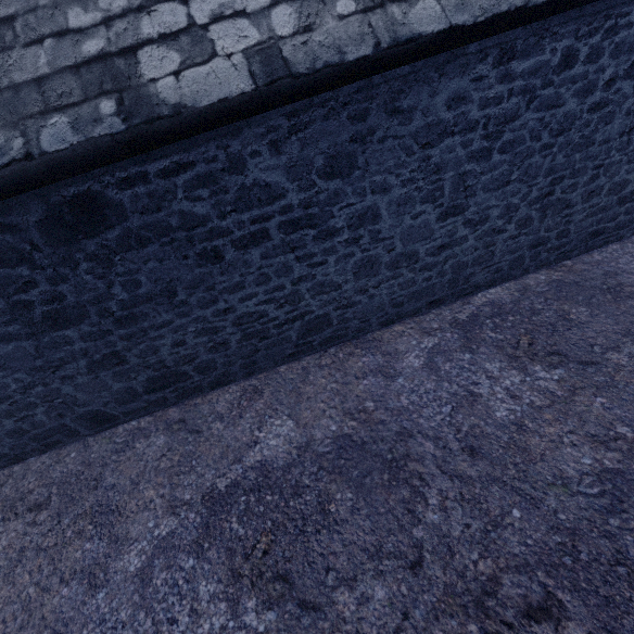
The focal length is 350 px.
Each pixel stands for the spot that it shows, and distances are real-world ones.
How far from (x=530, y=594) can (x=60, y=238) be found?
442 cm

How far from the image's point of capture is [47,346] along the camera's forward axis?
11.4 ft

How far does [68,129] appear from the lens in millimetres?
2489

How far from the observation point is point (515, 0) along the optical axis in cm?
262

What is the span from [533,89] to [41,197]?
4.35 meters

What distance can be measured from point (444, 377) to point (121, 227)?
11.3 feet

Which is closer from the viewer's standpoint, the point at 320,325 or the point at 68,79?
the point at 68,79

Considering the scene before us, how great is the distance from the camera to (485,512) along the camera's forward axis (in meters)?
2.70

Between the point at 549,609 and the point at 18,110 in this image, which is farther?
the point at 18,110

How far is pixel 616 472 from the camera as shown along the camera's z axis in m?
2.69

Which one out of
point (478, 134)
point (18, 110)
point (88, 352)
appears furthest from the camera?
point (88, 352)

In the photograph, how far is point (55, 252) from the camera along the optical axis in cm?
300

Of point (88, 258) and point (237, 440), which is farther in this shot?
point (237, 440)

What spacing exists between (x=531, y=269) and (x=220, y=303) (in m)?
3.96

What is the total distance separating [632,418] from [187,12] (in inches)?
191

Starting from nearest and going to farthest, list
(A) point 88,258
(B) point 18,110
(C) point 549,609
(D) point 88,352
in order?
(C) point 549,609 < (B) point 18,110 < (A) point 88,258 < (D) point 88,352

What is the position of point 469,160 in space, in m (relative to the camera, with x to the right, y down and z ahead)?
(1.52, -1.55, 3.46)

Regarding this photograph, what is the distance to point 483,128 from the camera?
331 cm

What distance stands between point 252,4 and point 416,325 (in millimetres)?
3501

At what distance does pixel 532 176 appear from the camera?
12.3 feet

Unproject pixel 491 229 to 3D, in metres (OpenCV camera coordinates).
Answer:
(2.02, -1.01, 4.03)

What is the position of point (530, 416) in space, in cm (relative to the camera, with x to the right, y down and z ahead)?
(196, 92, 318)

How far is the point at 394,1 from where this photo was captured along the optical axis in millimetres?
2647
